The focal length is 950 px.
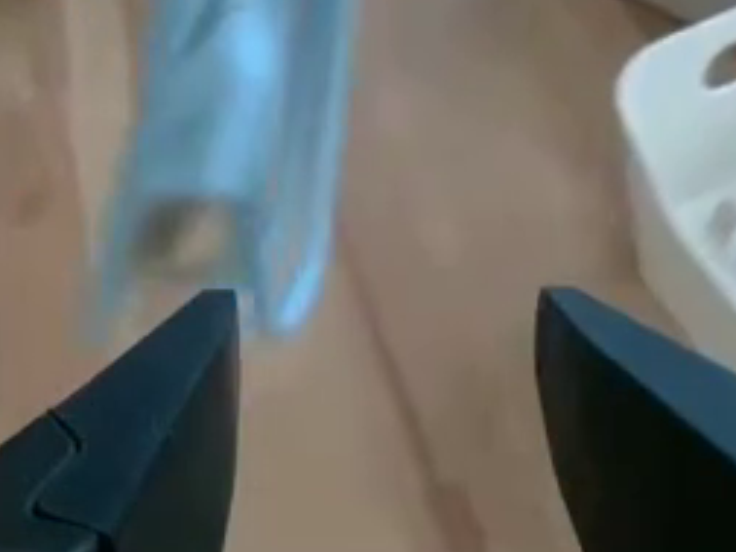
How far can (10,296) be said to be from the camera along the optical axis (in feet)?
1.208

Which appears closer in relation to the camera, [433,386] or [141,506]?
[141,506]

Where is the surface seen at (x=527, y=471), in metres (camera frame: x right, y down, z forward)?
(0.048, 0.059, 0.300)

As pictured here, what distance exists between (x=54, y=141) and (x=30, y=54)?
0.215 ft

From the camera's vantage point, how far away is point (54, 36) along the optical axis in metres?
0.451

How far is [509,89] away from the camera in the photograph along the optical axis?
1.263ft

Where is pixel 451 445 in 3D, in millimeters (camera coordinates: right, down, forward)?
(26, 53, 308)

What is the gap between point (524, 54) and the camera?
1.291 ft

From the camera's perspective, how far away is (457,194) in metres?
0.361

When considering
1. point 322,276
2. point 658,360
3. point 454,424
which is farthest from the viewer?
point 322,276

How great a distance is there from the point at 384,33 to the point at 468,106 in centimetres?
6.0

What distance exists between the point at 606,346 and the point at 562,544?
20.7 centimetres

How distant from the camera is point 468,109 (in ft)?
1.255

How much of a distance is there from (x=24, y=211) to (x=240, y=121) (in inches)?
10.81

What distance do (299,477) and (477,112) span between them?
16.2 cm

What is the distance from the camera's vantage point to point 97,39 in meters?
0.446

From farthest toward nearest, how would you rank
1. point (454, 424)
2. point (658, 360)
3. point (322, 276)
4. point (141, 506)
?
1. point (322, 276)
2. point (454, 424)
3. point (658, 360)
4. point (141, 506)

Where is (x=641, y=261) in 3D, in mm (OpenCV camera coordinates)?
(89, -6, 319)

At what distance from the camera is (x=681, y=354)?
0.303 feet

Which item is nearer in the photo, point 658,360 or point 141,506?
point 141,506

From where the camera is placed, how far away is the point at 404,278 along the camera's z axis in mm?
344

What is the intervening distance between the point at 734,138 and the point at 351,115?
14.9cm

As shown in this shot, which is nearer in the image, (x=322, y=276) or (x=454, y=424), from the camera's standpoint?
(x=454, y=424)
